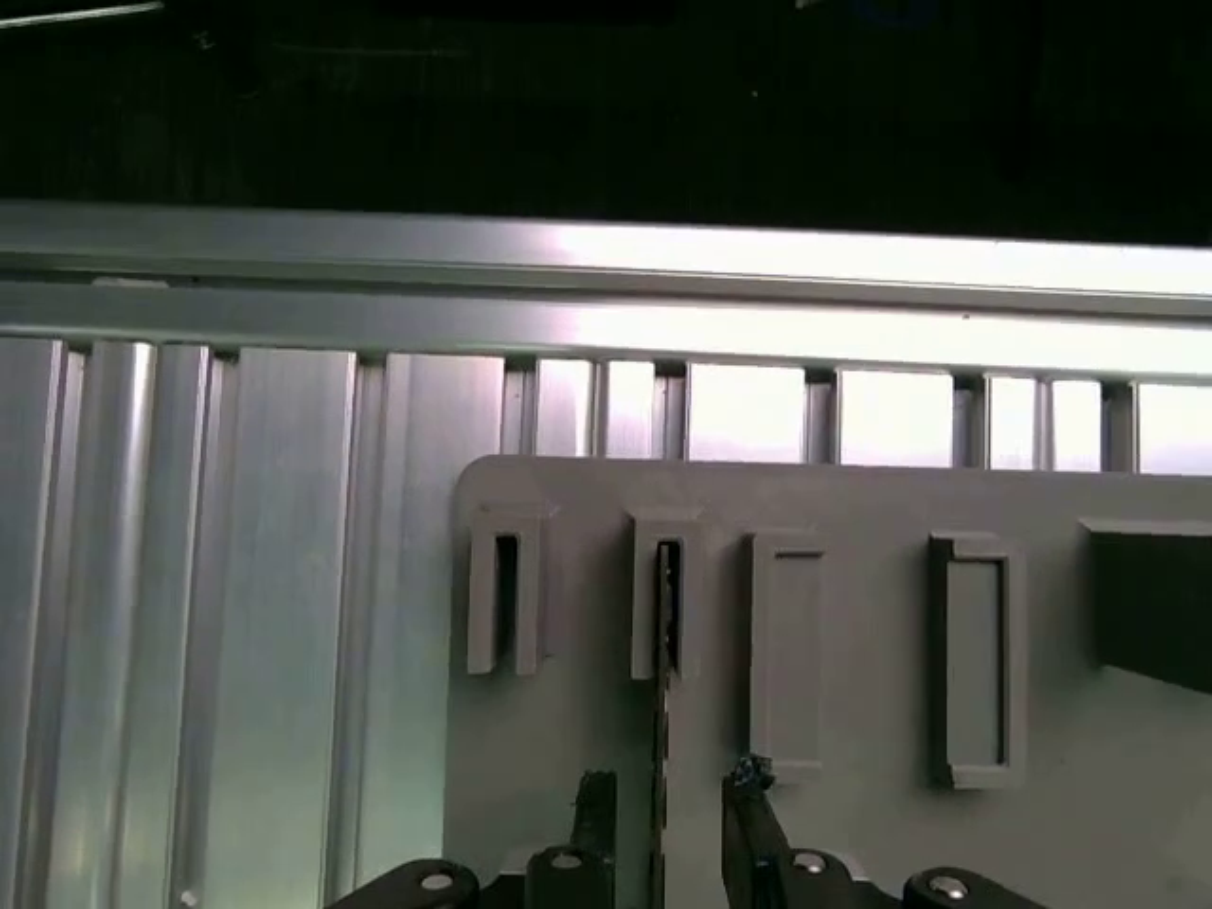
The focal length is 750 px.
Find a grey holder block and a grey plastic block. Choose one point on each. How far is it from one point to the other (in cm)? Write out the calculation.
Grey holder block: pixel (978, 597), depth ≈ 18.0 cm
Grey plastic block: pixel (1150, 567), depth ≈ 16.9 cm
Gap in the image plane ≈ 3.5 cm
Depth gap = 18.0 - 16.9 = 1.1 cm
Straight-line distance = √(gap in the image plane² + depth gap²) = √(3.5² + 1.1²) = 3.7 cm
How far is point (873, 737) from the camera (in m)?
0.187
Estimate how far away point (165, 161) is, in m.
0.970
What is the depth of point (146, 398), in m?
0.195
